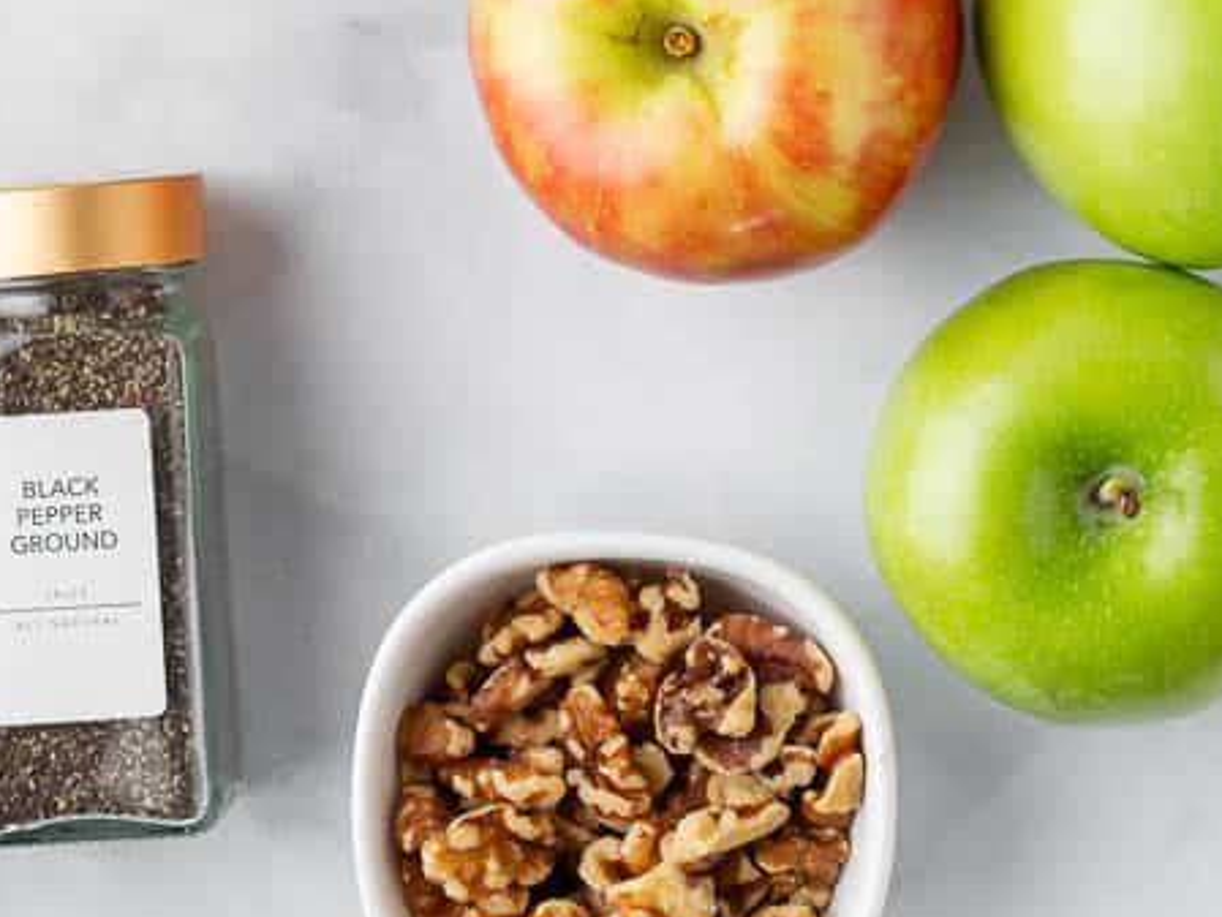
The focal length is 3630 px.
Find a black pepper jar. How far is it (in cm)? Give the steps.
Position in the image: (83, 507)
Opposite edges: (69, 189), (93, 834)
Size in the image = √((93 - 69)² + (834 - 189)²) = 645 px
Actual size ≈ 10.5 cm
Distance = focal length · actual size / size in the image = 3630 · 10.5 / 645 = 59.1 cm
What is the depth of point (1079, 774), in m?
0.62
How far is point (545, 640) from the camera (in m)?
0.59
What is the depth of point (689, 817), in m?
0.58
